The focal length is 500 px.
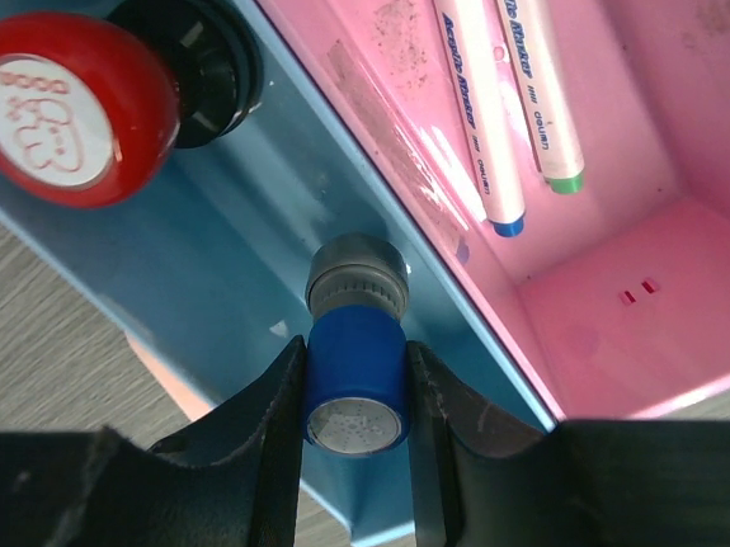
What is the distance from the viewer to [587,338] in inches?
6.02

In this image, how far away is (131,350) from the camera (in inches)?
8.43

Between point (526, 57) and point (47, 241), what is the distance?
0.133 metres

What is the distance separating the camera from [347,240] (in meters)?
0.156

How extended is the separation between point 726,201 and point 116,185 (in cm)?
16.1

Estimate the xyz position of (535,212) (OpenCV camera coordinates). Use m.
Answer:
(0.060, -0.021, 0.174)

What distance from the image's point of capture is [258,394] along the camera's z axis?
3.90 inches

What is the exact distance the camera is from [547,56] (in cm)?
14.1

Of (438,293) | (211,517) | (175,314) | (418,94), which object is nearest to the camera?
(211,517)

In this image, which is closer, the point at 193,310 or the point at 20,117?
the point at 20,117

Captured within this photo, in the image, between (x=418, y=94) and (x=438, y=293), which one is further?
(x=438, y=293)

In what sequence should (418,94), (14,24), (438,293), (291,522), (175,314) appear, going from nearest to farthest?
(14,24)
(291,522)
(175,314)
(418,94)
(438,293)

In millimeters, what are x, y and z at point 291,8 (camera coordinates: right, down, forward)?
(-14, -51, 96)

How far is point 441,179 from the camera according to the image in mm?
169

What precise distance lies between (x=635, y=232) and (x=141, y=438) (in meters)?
0.233

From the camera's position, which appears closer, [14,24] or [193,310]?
[14,24]

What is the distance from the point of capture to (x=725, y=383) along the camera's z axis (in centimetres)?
11.7

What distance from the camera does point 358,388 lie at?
0.114 metres

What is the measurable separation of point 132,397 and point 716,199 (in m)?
0.241

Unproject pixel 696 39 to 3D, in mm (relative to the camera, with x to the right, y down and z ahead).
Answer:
(75, -53, 112)

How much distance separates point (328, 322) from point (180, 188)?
0.075 meters

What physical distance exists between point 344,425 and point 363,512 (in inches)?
2.17

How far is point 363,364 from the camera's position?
11.9cm
